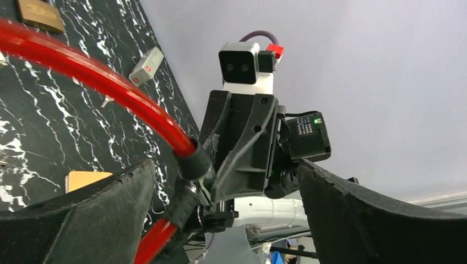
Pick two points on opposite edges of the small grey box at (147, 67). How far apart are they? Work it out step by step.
Physical span ≈ 5.0 cm
Endpoints: (139, 61), (155, 73)
Span in the image = √((155 − 139)² + (73 − 61)²) = 20 px
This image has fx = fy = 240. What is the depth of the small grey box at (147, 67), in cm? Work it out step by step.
Distance from the camera = focal length × physical span / span in the image = 240 × 5.0 / 20 = 60.0 cm
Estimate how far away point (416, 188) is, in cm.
65.6
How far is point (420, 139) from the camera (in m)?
0.62
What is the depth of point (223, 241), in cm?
70.7
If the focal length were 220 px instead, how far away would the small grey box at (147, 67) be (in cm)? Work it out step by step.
Distance from the camera = focal length × physical span / span in the image = 220 × 5.0 / 20 = 55.0 cm
